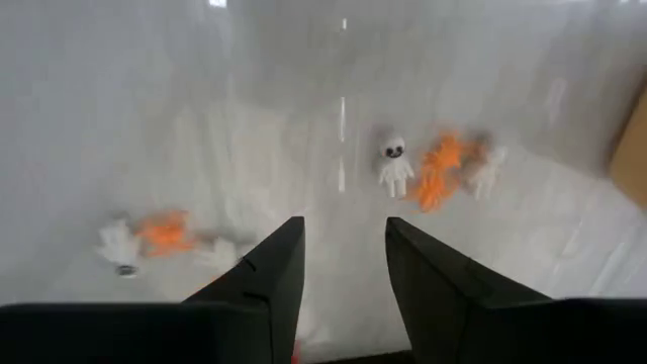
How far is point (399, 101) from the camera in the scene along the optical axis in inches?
6.24

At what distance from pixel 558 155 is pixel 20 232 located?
29.6 centimetres

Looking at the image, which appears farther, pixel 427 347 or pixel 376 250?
pixel 376 250

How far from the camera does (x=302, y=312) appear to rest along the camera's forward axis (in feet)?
0.739

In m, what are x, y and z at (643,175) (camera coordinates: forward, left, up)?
(0.166, -0.164, 0.003)

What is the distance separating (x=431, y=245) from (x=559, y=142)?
0.148m

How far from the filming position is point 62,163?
15.3 cm

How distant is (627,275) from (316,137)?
0.271 meters

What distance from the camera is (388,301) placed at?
9.07 inches

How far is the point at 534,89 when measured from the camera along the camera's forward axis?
0.164m

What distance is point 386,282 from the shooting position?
0.221 m

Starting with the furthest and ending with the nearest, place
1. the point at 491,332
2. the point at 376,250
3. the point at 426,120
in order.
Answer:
the point at 376,250, the point at 426,120, the point at 491,332

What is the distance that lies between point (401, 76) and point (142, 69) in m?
0.114

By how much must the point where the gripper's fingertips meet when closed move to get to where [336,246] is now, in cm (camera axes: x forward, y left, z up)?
(9.0, 0.2, -2.1)

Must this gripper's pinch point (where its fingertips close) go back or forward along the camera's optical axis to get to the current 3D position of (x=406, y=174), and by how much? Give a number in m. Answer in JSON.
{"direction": "forward", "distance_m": 0.061}

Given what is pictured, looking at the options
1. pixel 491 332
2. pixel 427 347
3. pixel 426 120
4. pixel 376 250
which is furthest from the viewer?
pixel 376 250

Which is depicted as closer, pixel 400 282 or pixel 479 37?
pixel 400 282

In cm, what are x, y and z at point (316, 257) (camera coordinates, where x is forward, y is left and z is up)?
(20.2, 0.3, -4.7)

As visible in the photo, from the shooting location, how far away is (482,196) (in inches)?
7.17

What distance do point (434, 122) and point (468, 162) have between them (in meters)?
0.032

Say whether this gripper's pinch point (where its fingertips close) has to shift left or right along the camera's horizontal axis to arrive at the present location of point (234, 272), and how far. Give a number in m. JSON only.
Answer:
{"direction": "left", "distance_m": 0.029}

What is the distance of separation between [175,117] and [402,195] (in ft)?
0.393

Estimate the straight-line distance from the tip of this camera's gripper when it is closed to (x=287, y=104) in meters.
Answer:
0.074

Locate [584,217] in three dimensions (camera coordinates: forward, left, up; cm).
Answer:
(21.4, -17.3, -2.4)

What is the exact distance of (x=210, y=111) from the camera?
0.150 m

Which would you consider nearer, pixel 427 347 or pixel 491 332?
pixel 491 332

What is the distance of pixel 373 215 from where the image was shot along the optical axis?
19.1cm
